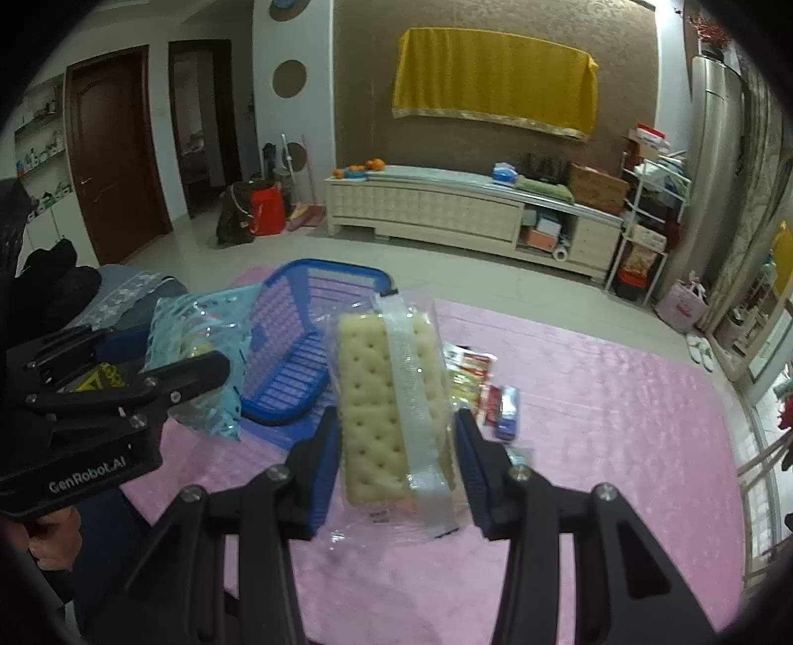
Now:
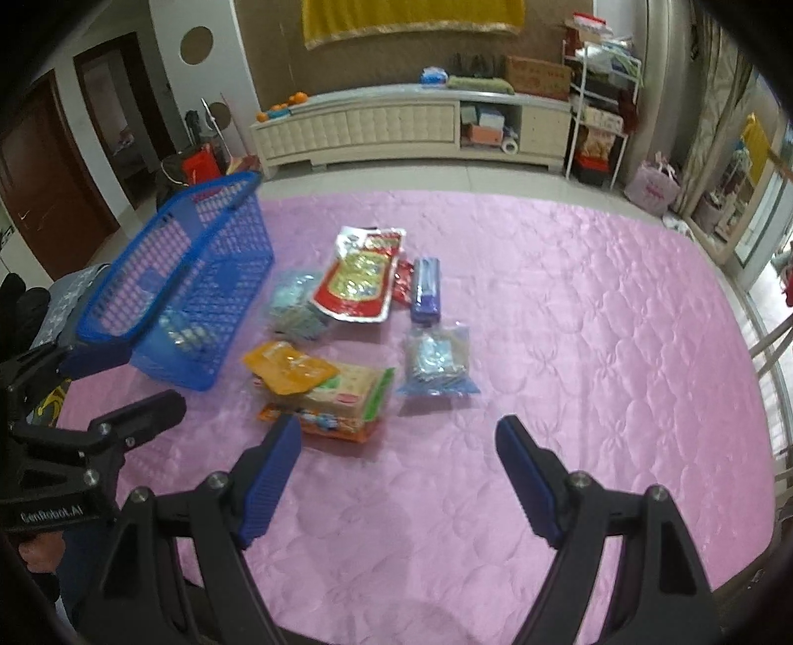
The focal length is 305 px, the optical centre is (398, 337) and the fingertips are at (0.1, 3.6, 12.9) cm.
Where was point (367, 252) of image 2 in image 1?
[463, 370]
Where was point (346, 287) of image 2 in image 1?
[449, 400]
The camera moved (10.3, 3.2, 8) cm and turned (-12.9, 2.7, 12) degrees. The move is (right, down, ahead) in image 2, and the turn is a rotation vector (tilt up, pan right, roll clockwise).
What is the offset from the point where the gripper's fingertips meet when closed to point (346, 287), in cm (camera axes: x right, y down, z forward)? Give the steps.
Match in image 1: (449, 400)
Lens distortion: small
Without the rotation = (449, 400) rotated by (12.9, -2.7, -12) degrees = (438, 321)
Parallax in x = 438 − 346 = 92 px
Pixels from centre = 438 − 398 = 40 px
Depth = (focal length × move right − pixels from centre × move ahead) ÷ parallax = (305 × 10.3 − 40 × 8) ÷ 92 = (3141.5 − 320) ÷ 92 = 2821.5 ÷ 92 = 30.7 cm
Right of the camera = (x − centre x) × depth ÷ focal length = (346 − 398) × 30.7 ÷ 305 = -5.2 cm
Down from the camera = (y − centre y) × depth ÷ focal length = (287 − 337) × 30.7 ÷ 305 = -5.0 cm
Offset = (right, down, depth) − fingertips = (-5.2, -5.0, 30.7) − (0.1, 3.6, 12.9) = (-5.3, -8.6, 17.8) cm
If I closed now, would that point be between the fingertips? no
